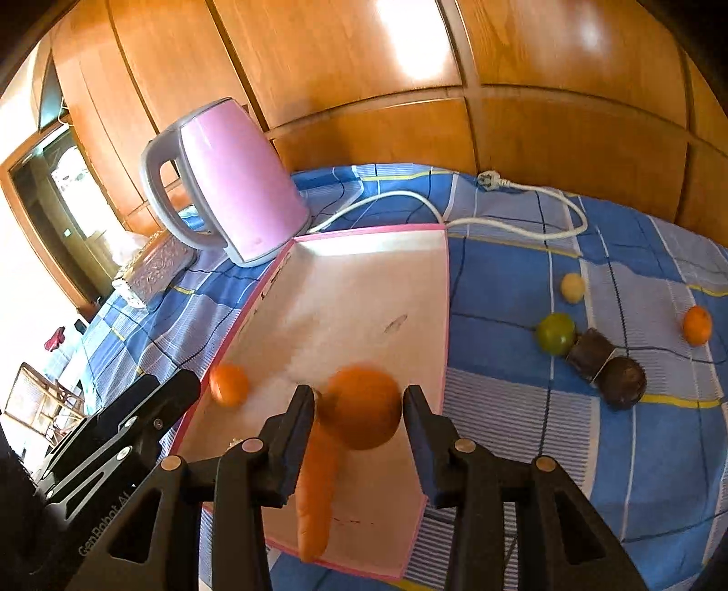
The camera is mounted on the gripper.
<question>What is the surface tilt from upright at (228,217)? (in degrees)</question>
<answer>4</answer>
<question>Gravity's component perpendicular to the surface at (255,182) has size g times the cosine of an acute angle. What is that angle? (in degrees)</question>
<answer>84</answer>
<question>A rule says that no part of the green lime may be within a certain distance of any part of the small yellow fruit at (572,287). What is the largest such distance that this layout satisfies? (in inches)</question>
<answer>1.6</answer>
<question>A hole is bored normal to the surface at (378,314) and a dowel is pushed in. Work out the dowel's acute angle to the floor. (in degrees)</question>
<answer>88</answer>
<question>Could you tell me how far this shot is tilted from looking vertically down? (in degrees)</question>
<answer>48</answer>
